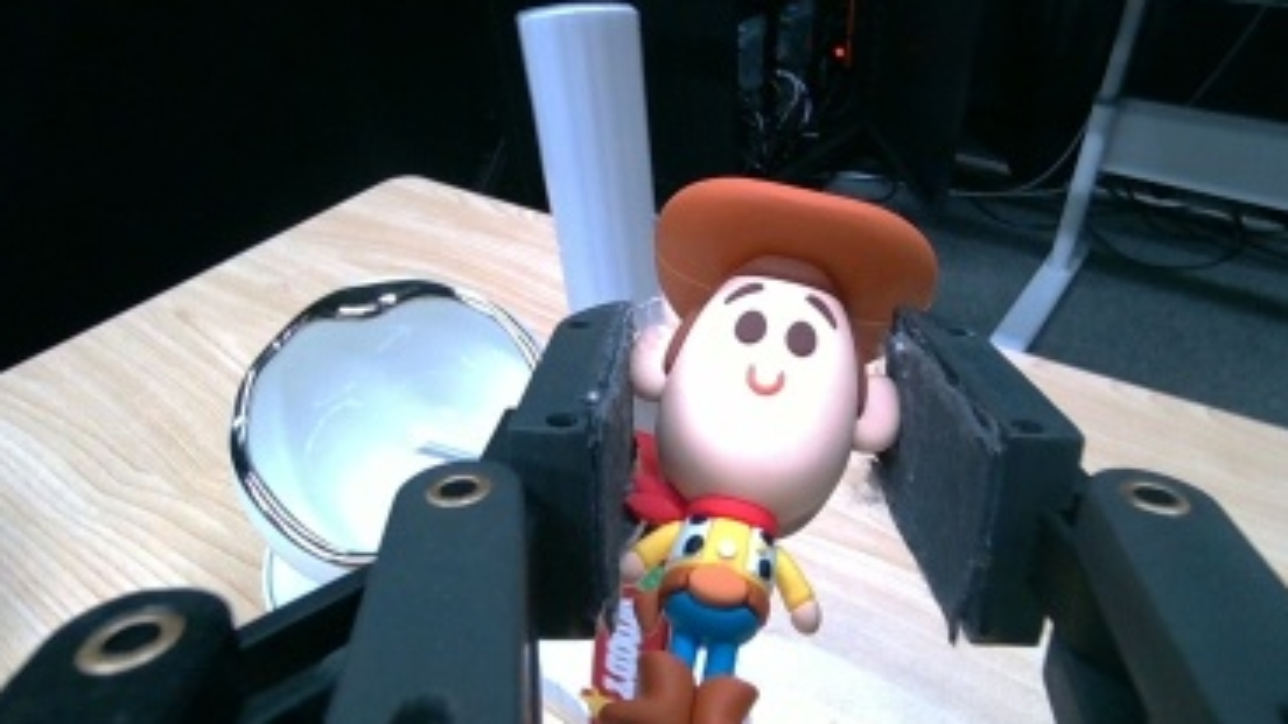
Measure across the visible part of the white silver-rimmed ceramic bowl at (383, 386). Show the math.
Real size ≈ 11.8 cm
Edges: (251, 517), (477, 298)
Size in the image = √((477 − 251)² + (517 − 298)²) = 315 px
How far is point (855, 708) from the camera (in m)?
0.292
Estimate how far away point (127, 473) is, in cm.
41.6
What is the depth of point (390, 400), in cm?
35.7
